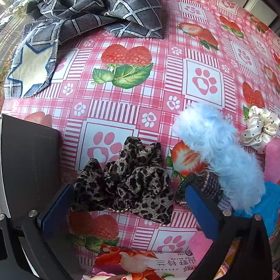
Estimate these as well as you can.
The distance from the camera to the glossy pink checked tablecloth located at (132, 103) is 6.4 in.
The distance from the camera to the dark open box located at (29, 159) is 3.7 in.
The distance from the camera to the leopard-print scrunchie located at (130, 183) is 4.5 in.
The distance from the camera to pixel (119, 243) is 5.7 in.
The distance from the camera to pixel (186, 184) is 5.5 in.
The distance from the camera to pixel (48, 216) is 2.2 in.
